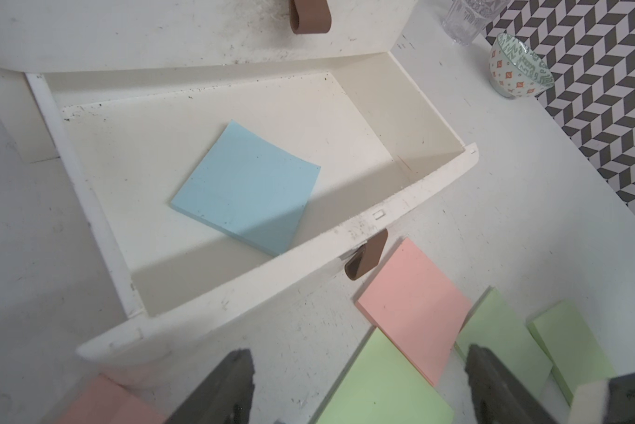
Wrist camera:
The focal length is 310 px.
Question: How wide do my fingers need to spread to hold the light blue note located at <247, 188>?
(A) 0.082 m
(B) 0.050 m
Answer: A

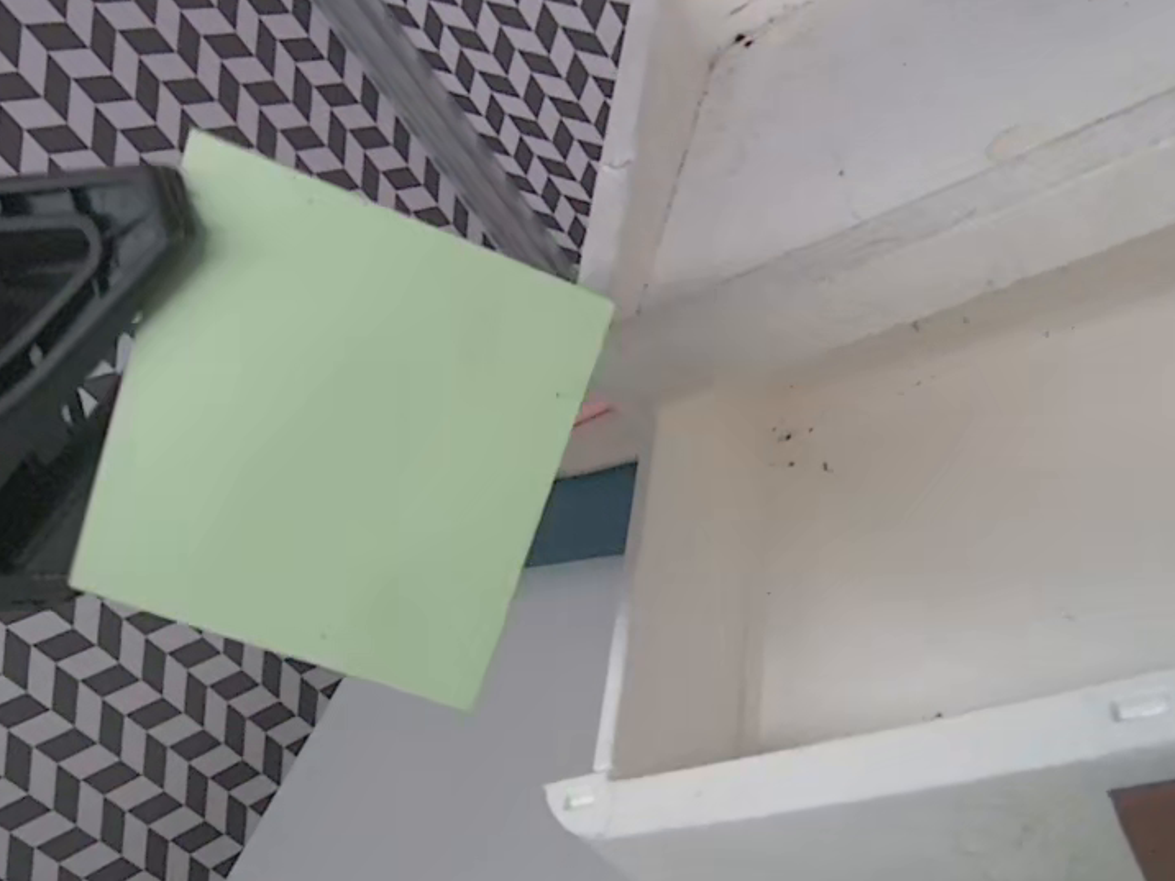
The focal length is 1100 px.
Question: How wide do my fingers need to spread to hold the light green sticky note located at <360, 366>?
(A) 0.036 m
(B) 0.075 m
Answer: B

